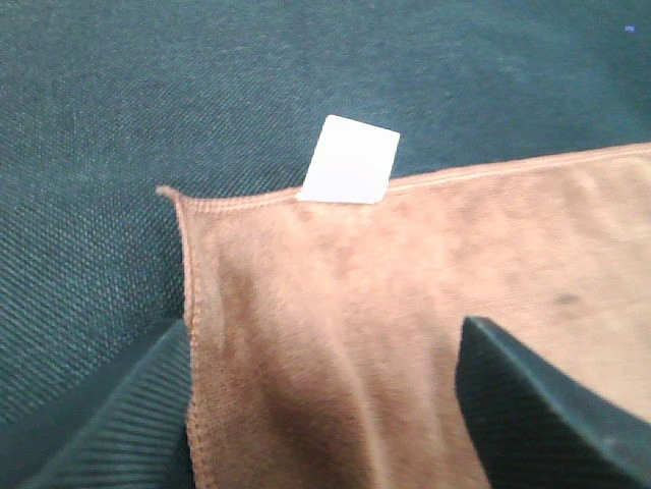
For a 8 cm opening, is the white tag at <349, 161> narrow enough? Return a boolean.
True
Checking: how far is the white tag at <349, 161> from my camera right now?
20.2 cm.
